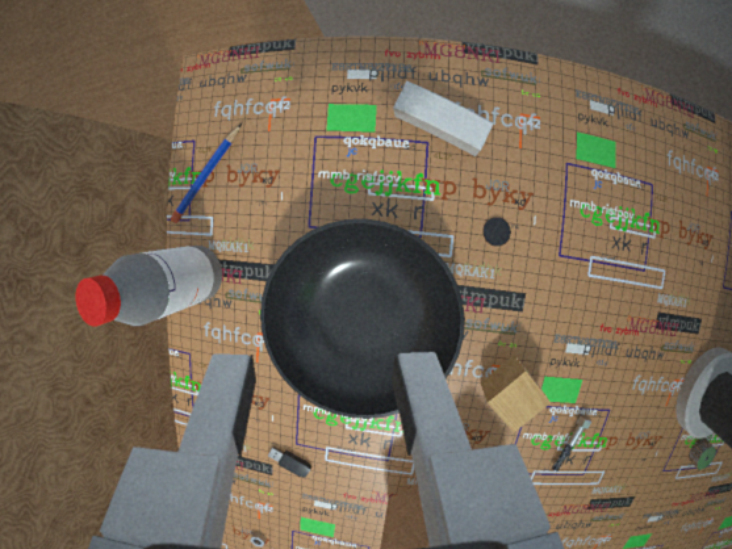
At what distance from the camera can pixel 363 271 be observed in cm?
27.9

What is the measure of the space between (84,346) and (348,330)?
0.55 m

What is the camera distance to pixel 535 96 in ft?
0.81

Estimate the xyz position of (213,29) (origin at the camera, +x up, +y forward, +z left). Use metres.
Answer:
(0.765, 0.900, 0.441)

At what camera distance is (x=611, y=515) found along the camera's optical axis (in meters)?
0.28

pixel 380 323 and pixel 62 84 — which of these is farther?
pixel 62 84

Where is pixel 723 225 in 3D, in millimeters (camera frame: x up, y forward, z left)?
(51, 233, -338)

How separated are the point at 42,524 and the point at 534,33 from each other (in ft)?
4.39

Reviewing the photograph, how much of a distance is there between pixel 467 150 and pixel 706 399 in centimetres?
31.7

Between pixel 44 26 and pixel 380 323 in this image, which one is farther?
pixel 44 26

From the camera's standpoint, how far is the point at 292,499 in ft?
1.06

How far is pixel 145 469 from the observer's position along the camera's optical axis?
0.224 feet

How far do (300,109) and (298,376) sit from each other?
0.21m

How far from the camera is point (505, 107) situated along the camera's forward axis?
0.25m

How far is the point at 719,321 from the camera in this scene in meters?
0.24

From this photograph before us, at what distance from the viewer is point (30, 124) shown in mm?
352
